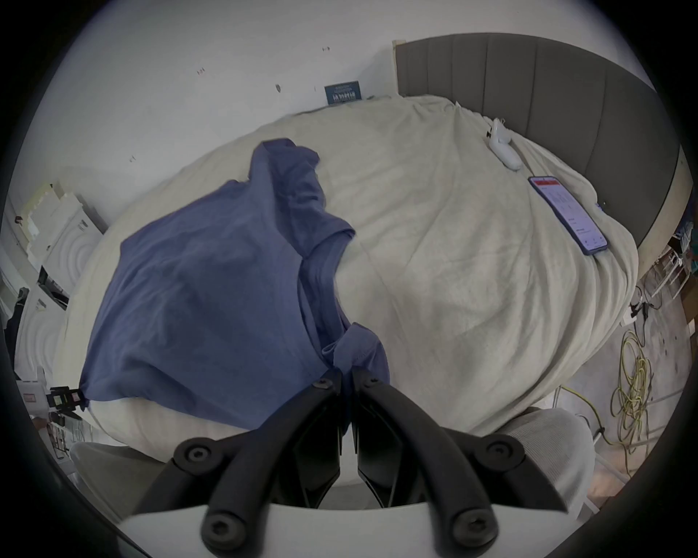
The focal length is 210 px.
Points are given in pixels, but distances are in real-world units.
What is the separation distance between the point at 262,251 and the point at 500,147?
0.43 m

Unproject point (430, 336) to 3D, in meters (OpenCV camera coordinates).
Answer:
(0.064, 0.045, 0.151)

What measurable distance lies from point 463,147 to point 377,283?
12.81 inches

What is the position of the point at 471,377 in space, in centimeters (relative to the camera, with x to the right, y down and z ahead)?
(9.2, 7.4, 12.8)

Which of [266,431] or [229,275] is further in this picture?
[229,275]

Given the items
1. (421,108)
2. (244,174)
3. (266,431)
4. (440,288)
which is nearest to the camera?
(266,431)

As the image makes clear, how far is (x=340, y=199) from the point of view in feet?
0.85

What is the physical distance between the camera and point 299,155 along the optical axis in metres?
0.31

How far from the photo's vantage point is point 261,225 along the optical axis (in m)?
0.24

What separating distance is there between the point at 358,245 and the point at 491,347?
0.513ft

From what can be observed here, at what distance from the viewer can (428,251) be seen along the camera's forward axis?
19.1 cm

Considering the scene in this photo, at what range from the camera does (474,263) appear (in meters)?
0.17

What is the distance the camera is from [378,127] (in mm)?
384

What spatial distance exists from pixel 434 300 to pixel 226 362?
20.1 centimetres

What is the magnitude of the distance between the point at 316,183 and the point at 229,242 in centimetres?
14.6

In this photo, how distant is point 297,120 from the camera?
0.62 meters

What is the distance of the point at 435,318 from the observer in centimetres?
15.7

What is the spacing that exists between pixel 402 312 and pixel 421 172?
0.22 meters

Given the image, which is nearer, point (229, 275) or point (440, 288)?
point (440, 288)

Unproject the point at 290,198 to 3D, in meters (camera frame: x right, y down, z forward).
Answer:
(-0.081, -0.110, 0.262)

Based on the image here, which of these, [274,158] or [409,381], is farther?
[274,158]

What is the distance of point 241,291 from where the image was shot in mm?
202

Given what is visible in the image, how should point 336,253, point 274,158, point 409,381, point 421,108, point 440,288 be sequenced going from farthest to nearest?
point 421,108 → point 274,158 → point 336,253 → point 440,288 → point 409,381
